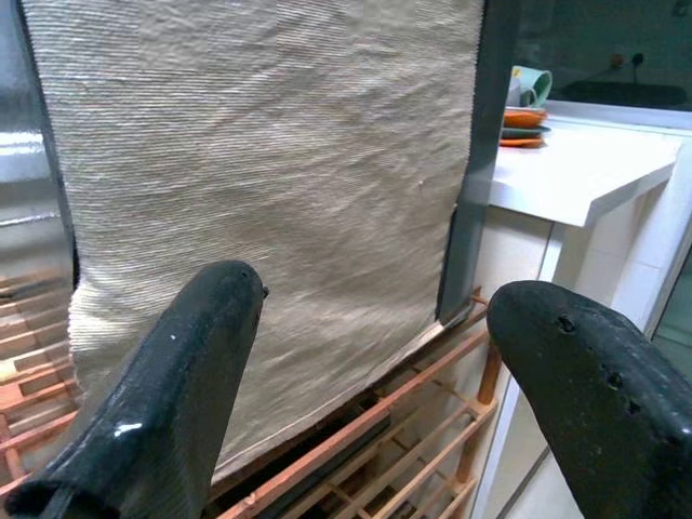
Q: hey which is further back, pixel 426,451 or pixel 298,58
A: pixel 426,451
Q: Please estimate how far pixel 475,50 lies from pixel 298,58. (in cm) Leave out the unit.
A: 18.3
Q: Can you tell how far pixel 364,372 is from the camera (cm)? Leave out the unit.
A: 36.5
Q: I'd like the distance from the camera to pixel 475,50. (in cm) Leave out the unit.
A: 34.5
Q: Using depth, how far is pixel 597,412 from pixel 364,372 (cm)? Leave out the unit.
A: 30.7
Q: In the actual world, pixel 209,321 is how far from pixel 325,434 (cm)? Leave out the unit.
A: 34.2
